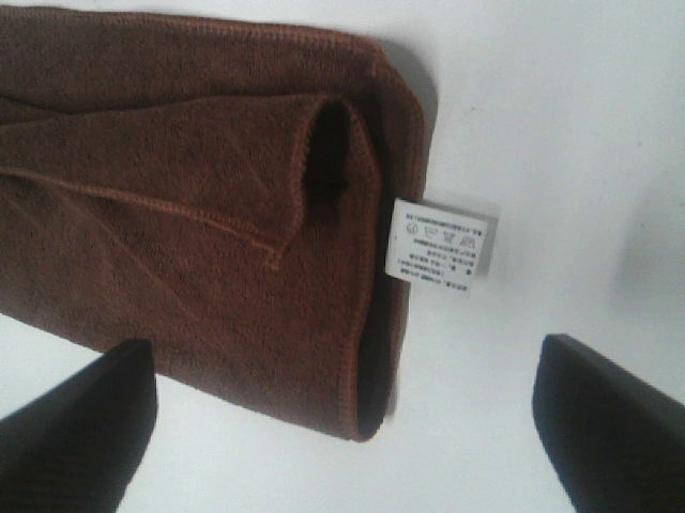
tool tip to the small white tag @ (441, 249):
6.6 cm.
